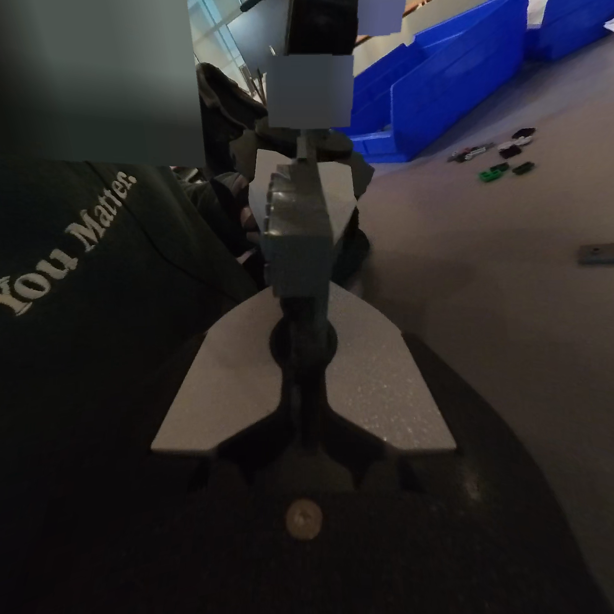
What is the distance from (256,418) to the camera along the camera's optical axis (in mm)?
69

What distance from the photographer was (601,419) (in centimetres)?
14.6

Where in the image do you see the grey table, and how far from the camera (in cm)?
(513,332), 19.6 cm

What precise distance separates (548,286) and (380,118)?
530 mm

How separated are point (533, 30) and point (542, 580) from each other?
2.185ft

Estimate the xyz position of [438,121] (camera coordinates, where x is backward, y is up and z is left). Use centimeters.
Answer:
(-43.9, 26.6, -18.8)

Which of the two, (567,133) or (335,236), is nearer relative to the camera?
(335,236)

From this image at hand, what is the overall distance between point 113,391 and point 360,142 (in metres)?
0.46

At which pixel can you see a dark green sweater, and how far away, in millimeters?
(56, 254), 141 millimeters

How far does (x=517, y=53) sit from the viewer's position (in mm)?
463

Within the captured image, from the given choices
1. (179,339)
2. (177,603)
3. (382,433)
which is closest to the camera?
(177,603)

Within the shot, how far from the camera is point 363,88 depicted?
0.57m

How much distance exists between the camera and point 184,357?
86mm

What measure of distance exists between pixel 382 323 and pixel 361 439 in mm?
42

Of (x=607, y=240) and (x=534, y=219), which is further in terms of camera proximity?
(x=534, y=219)

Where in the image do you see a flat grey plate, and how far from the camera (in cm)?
(608, 254), 20.1 cm

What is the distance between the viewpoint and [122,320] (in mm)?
161

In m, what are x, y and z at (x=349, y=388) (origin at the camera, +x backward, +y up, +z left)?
(-0.077, -0.020, -0.010)

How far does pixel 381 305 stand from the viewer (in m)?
0.27

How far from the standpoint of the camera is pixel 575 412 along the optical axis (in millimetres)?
153
